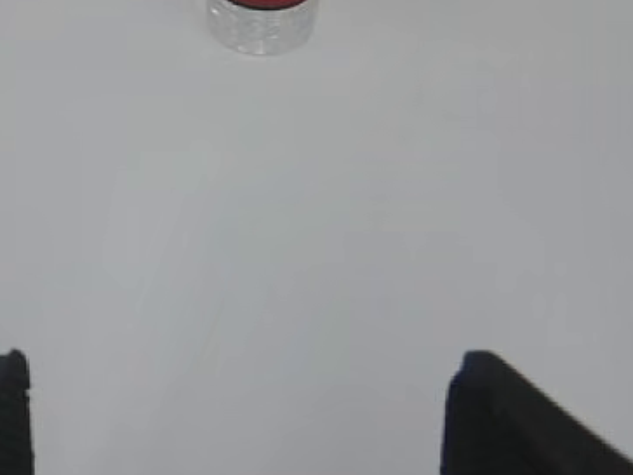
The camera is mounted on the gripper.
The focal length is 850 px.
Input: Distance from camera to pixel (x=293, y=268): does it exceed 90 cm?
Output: No
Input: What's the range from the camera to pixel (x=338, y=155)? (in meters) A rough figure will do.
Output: 0.45 m
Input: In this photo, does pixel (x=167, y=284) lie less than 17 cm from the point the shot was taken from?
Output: No
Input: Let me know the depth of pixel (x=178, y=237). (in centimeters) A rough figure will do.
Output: 41 cm
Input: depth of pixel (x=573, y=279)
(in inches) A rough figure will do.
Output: 16 in
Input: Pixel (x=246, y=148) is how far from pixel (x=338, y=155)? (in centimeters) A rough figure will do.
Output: 5 cm
